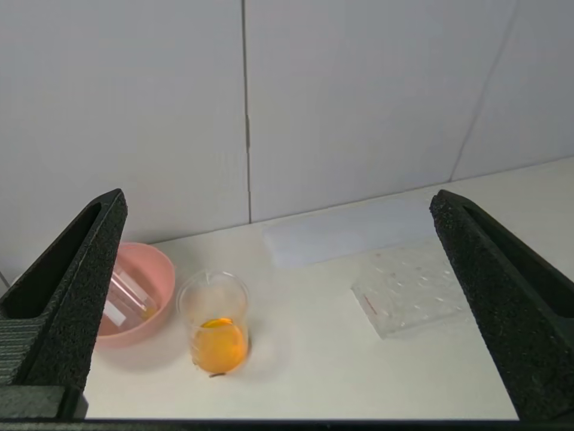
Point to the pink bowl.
(x=155, y=276)
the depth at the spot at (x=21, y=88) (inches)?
15.8 inches
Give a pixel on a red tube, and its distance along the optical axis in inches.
I can't see the red tube here.
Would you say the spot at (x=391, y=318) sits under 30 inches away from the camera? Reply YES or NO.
YES
